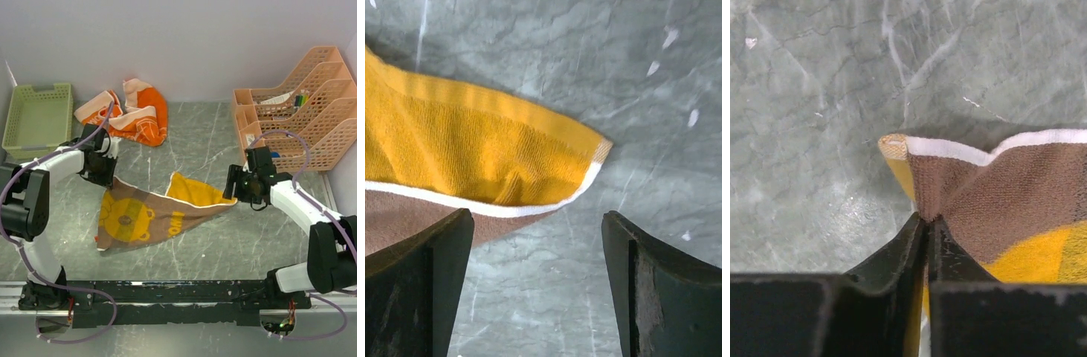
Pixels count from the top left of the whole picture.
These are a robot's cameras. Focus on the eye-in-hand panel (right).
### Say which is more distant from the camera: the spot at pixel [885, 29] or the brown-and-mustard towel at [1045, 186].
The brown-and-mustard towel at [1045, 186]

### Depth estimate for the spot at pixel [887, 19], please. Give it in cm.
Roughly 12.1cm

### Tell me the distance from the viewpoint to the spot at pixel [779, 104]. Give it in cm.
Roughly 13.3cm

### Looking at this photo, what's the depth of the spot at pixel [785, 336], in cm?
Roughly 3.2cm

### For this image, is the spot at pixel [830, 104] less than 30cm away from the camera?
Yep

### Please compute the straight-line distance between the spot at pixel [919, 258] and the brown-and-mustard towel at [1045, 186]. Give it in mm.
Roughly 89mm

